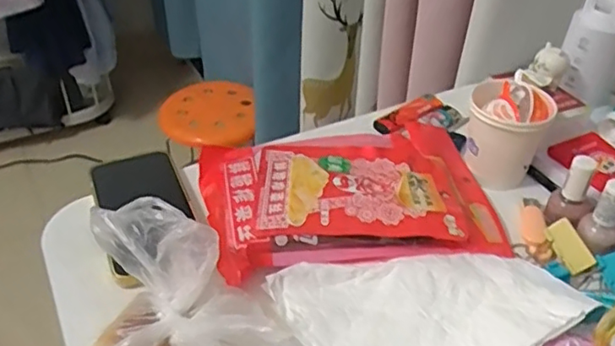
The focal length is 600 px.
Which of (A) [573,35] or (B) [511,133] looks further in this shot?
(A) [573,35]

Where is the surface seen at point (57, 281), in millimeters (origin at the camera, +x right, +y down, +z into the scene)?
(-198, 86, 474)

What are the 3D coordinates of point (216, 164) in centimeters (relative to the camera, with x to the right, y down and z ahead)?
(-8.2, -0.7, 53.8)

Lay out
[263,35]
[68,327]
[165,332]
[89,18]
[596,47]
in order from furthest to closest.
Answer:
[89,18] → [263,35] → [596,47] → [68,327] → [165,332]

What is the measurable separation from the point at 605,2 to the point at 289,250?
0.37 m

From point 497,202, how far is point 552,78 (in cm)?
13.0

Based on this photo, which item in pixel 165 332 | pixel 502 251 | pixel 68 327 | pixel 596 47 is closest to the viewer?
pixel 165 332

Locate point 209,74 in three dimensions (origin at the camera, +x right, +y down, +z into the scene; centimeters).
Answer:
(-30.2, -30.2, 183.5)

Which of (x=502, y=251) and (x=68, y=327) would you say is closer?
(x=68, y=327)

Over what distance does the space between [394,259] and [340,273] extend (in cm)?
4.2

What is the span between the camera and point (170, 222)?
395 mm

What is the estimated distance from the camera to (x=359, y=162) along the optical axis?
0.51 meters

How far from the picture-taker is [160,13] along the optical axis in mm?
1899

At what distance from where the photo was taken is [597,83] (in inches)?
22.67

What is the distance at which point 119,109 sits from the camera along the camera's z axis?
6.353 ft

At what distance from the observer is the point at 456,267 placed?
0.44 metres

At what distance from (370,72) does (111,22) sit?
46.21 inches

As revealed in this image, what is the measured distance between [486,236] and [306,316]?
15.8 centimetres

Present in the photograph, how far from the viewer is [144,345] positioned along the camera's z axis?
363mm

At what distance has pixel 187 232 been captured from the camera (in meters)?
0.39

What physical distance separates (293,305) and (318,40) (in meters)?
0.58

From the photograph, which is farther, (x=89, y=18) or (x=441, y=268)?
(x=89, y=18)

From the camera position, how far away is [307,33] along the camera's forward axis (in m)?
0.92
